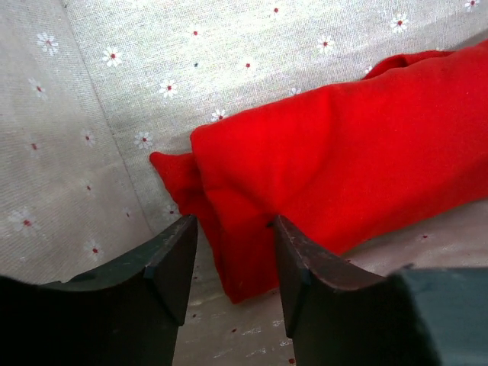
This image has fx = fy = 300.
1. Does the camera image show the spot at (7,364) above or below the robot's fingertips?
below
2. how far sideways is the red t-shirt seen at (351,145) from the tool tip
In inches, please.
2 right
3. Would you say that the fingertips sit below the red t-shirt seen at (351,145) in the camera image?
yes
